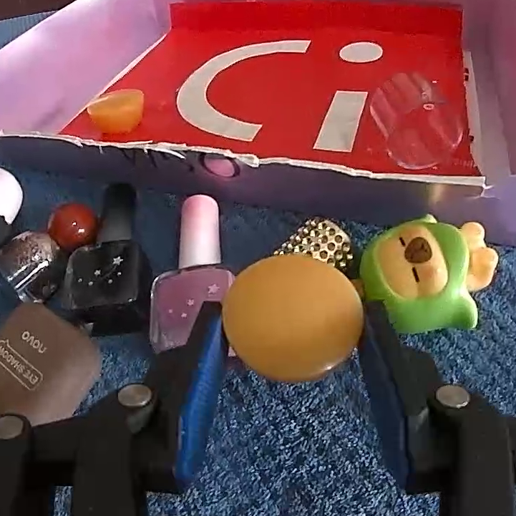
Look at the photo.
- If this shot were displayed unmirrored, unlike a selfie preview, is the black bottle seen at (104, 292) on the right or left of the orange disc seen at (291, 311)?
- Left.
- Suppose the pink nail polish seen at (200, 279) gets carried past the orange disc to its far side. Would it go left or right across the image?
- Right.
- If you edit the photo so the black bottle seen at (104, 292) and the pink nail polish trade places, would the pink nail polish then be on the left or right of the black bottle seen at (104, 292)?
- Left.
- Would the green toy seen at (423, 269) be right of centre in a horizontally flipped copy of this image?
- No.
